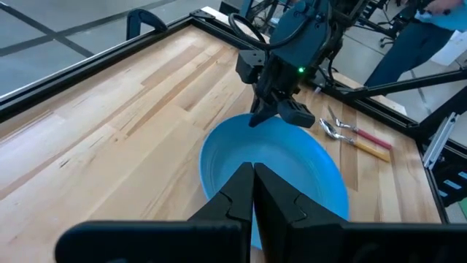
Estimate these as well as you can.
(1) Distance of the plate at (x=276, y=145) from the gripper fingertips?
A: 35 cm
B: 59 cm
Solution: A: 35 cm
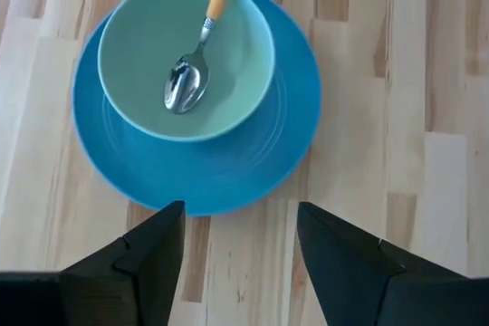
(2) Distance of the plate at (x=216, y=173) from the gripper fingertips?
A: 6 cm
B: 11 cm
C: 19 cm
D: 3 cm
Solution: C: 19 cm
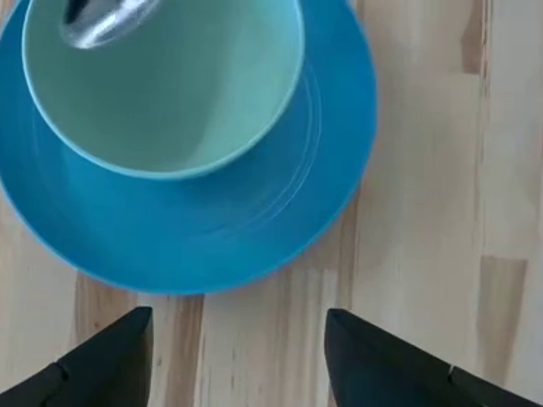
(3) Distance of the plate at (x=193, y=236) from the gripper fingertips?
A: 70 cm
B: 37 cm
C: 19 cm
D: 10 cm
Solution: C: 19 cm
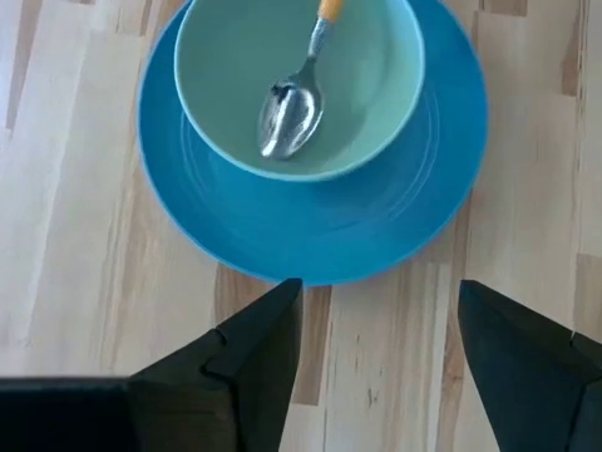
(4) Distance of the plate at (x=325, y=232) from the gripper fingertips?
A: 39 cm
B: 19 cm
Solution: B: 19 cm
